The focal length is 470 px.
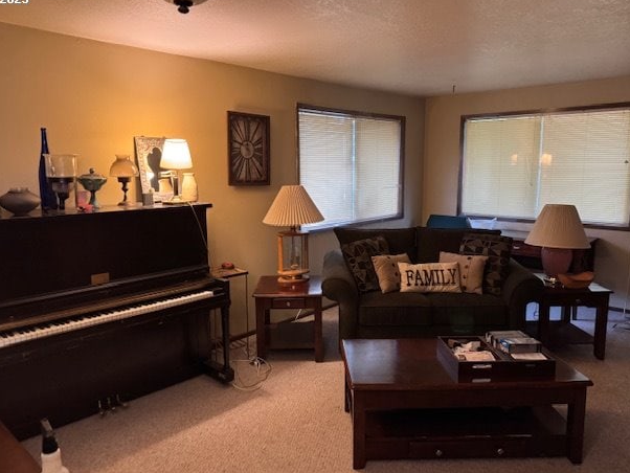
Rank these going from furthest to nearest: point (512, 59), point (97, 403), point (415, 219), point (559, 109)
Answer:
point (415, 219)
point (559, 109)
point (512, 59)
point (97, 403)

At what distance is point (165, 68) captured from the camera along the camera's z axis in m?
3.41

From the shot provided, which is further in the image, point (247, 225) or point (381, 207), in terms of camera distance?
point (381, 207)

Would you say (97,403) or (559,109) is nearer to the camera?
(97,403)

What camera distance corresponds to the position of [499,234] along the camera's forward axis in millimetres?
3948

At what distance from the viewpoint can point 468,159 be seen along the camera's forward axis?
5815mm

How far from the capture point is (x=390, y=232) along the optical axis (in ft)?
13.5

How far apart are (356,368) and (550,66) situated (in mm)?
3259

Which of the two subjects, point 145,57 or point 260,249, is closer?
point 145,57

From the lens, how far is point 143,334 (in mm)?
3043

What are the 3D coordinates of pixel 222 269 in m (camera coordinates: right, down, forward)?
(-0.71, 0.25, 3.62)

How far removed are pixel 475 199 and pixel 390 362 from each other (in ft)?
12.6

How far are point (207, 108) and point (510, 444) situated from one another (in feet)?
9.91

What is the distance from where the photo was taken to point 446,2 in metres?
2.42

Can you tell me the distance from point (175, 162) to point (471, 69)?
2.71 meters

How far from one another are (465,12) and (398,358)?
1.92 m

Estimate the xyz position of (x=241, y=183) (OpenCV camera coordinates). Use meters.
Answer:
(-0.62, -0.44, 3.97)

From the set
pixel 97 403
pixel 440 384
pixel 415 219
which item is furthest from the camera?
pixel 415 219

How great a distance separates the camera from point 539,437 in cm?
232

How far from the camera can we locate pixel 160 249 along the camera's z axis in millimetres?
3043

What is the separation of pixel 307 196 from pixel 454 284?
132 cm

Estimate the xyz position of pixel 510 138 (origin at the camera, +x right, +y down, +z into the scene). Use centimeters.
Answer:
(224, -112, 545)

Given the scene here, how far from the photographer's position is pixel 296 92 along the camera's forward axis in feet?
14.4
